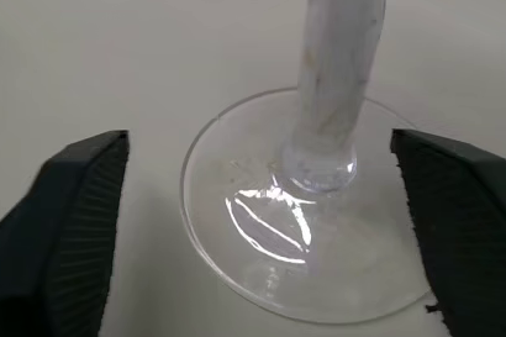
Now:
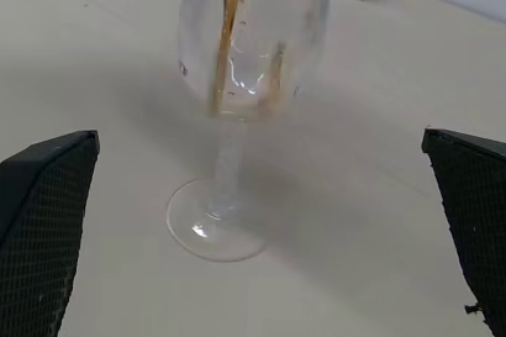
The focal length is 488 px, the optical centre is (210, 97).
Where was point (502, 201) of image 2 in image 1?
on the gripper
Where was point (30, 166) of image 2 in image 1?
on the gripper
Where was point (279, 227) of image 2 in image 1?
hidden
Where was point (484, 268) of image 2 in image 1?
on the gripper
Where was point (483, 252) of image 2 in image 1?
on the gripper
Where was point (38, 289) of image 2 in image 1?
on the gripper
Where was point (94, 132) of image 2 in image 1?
on the gripper
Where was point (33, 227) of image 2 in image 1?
on the gripper
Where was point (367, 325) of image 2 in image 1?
out of view
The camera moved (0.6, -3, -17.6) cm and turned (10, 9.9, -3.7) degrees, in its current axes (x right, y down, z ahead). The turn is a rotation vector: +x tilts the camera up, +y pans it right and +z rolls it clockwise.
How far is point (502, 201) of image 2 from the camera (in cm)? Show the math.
Same point in image 1: it moves with the camera, so can't triangulate
Depth ≈ 7.6 cm
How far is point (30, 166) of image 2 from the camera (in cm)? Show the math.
Same point in image 1: it moves with the camera, so can't triangulate
Depth ≈ 7.5 cm
